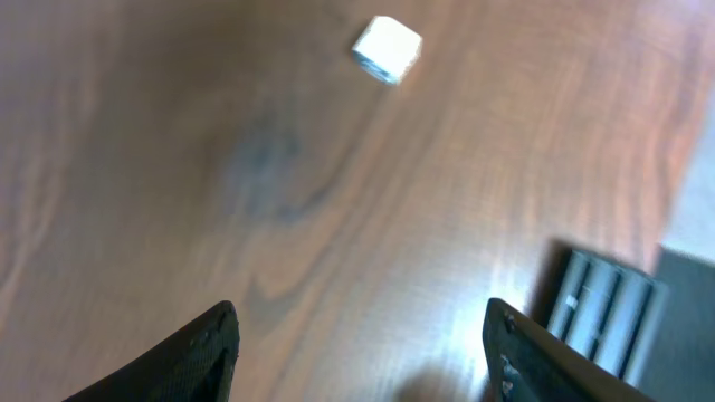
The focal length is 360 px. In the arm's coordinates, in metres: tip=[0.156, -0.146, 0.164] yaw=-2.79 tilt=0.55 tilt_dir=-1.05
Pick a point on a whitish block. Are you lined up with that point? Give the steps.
Whitish block: at (385, 49)
Going straight down, the gripper lands at: (378, 272)
Error right in the picture: about 0.006 m
Error up in the picture: about 0.153 m
Picture right, in the arm's axes = (cos(yaw), sin(yaw)) = (cos(-2.79), sin(-2.79)) = (-0.939, -0.344)
Picture up, in the arm's axes = (-sin(yaw), cos(yaw)) = (0.344, -0.939)
Move = error right * picture right + error up * picture up = 0.006 * (-0.939, -0.344) + 0.153 * (0.344, -0.939) = (0.047, -0.146) m
Target = tip + move = (0.156, -0.146) + (0.047, -0.146) = (0.203, -0.292) m
Distance to move = sqrt(0.047^2 + (-0.146)^2) = 0.153 m
Lined up (within 0.02 m)? 0.153 >= 0.02, so no
